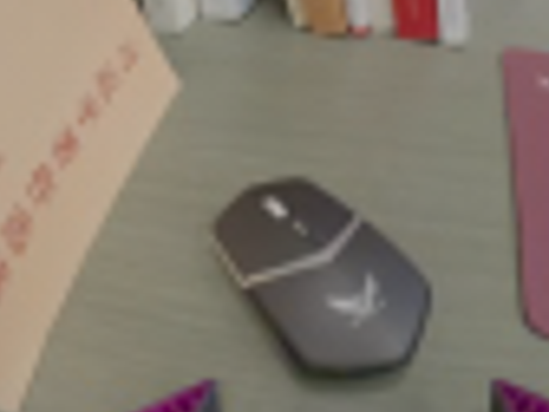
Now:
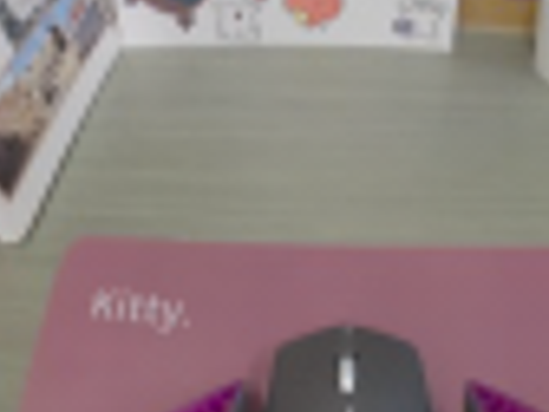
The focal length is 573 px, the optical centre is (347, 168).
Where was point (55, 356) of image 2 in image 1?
[523, 107]
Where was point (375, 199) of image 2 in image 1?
out of view
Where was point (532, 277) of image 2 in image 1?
out of view
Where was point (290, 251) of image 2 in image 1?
out of view
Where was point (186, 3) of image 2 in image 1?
out of view
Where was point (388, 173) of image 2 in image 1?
out of view
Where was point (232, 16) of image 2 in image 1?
out of view
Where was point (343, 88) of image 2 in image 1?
out of view
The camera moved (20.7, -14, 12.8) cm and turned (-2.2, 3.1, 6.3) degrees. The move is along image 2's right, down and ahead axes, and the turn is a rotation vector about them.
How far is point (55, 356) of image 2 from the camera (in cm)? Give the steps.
Same point in image 1: (523, 107)
Lens distortion: too large to triangulate
Estimated depth ≈ 21.1 cm
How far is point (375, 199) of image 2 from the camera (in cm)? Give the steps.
Same point in image 1: out of view, so can't triangulate
Estimated depth ≈ 27.1 cm
